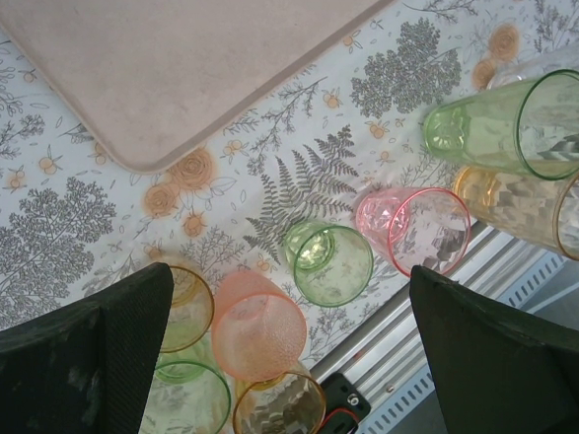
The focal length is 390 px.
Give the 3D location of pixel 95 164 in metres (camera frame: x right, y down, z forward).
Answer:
(-0.173, -0.047, 0.341)

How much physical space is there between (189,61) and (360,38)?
0.17 m

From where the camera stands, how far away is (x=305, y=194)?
39.8 centimetres

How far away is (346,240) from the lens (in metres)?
0.38

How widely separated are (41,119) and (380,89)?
1.037 ft

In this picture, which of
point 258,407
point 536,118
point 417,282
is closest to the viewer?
point 417,282

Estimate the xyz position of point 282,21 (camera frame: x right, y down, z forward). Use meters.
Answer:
(-0.006, -0.181, 0.359)

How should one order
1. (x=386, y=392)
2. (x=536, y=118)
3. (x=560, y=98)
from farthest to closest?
(x=386, y=392) → (x=536, y=118) → (x=560, y=98)

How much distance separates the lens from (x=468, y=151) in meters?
0.35

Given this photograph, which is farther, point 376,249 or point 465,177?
point 465,177

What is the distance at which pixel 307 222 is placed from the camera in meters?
0.39

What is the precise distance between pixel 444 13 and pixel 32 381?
0.46 metres

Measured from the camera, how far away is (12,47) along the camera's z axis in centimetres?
31.0

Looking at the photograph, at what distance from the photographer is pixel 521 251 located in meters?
0.49

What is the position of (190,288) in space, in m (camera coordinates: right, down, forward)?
(-0.097, 0.070, 0.377)

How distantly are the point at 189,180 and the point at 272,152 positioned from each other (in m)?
0.08

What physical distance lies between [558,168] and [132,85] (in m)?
0.36

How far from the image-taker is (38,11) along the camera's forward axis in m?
0.31

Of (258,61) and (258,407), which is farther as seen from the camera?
(258,407)

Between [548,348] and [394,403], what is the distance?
46.4 cm

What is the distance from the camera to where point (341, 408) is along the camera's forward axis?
44.2 cm

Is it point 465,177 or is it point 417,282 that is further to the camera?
point 465,177

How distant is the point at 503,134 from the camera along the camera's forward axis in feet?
0.98
